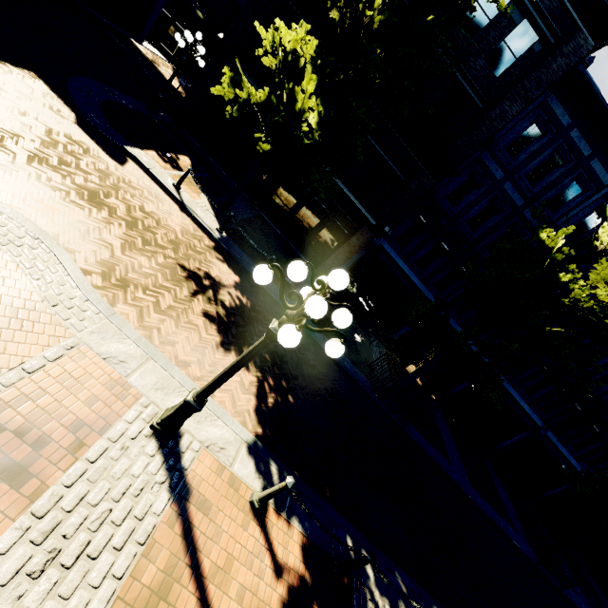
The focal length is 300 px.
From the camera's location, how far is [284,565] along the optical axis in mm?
4770

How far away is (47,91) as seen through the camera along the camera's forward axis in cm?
852

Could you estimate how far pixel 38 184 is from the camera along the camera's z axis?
612 centimetres

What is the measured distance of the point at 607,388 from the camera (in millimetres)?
16797

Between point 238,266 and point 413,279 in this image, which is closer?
point 238,266

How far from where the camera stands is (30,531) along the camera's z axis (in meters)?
3.02

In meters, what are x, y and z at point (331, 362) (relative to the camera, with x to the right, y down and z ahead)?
(0.98, 2.12, 11.04)

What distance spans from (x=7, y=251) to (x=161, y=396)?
3278 millimetres

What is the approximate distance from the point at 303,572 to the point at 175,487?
261 centimetres

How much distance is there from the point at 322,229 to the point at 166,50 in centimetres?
1978

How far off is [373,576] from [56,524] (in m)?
5.69

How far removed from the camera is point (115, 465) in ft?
12.8

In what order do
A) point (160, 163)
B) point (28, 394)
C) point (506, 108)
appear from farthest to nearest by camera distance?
point (506, 108) → point (160, 163) → point (28, 394)

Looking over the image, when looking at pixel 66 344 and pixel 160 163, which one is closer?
pixel 66 344

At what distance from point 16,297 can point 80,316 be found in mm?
793

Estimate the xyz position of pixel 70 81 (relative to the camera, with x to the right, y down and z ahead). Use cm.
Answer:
(-750, -717, 978)

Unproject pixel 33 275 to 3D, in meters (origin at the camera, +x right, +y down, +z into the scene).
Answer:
(-4.25, -0.46, 4.78)

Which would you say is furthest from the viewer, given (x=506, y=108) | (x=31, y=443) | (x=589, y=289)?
(x=506, y=108)

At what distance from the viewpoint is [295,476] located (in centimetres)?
607

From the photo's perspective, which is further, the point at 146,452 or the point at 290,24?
the point at 290,24

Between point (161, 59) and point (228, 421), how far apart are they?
28093 millimetres

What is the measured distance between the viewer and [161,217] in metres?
8.78

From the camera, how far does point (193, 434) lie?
500 centimetres
